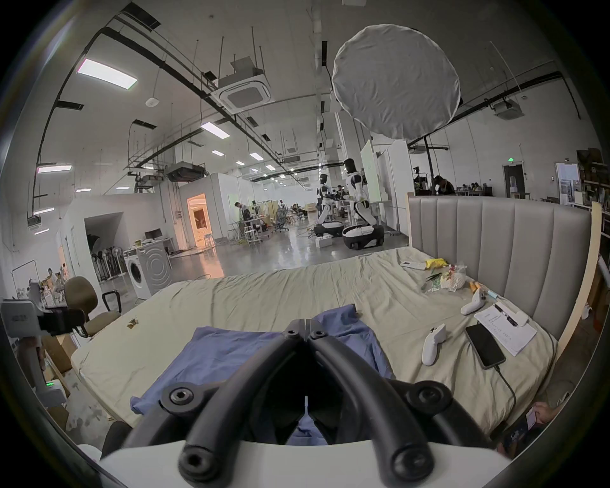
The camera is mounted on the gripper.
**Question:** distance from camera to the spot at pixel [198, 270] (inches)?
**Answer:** 147.2

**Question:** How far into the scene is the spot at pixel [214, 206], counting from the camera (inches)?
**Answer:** 268.9

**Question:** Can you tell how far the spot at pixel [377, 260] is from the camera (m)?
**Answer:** 1.044

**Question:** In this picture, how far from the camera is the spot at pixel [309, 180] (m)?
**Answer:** 7.411

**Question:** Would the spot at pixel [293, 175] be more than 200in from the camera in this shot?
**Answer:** Yes

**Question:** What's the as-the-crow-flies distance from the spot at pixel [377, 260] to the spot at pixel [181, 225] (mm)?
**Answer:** 8235

